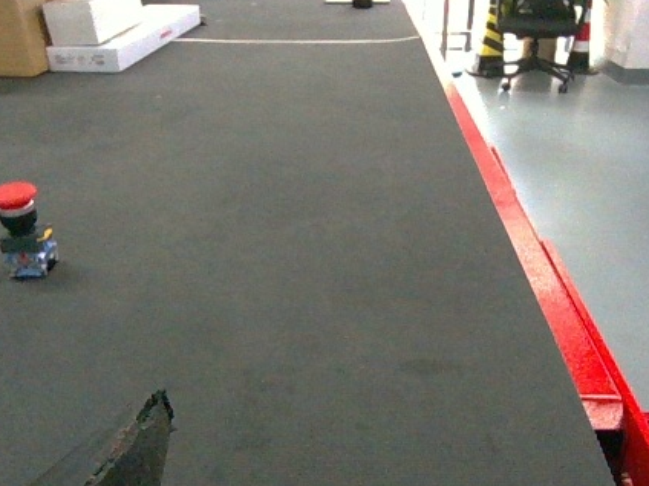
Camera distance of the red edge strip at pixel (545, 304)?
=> 19.9 inches.
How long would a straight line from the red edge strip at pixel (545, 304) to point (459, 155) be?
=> 14.0 inches.
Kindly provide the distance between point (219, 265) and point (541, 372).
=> 11.7 inches.
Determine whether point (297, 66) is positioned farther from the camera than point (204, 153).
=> Yes.
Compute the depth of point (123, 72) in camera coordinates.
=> 47.9 inches.
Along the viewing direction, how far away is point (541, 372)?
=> 16.8 inches.
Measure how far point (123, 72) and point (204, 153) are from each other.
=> 19.2 inches.
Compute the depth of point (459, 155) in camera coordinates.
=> 32.2 inches.
